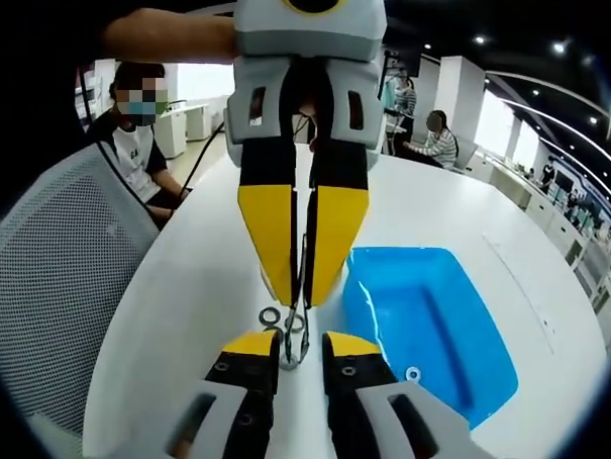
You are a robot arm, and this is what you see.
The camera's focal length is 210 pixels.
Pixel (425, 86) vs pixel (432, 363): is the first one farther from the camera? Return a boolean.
true
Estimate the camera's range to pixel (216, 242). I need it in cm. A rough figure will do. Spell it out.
twenty-four centimetres
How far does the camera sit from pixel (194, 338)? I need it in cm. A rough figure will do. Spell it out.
fourteen centimetres
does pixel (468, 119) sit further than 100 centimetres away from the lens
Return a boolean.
true
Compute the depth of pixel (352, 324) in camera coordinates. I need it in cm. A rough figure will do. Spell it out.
sixteen centimetres
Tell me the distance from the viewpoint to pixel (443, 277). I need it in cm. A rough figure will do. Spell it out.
nineteen centimetres
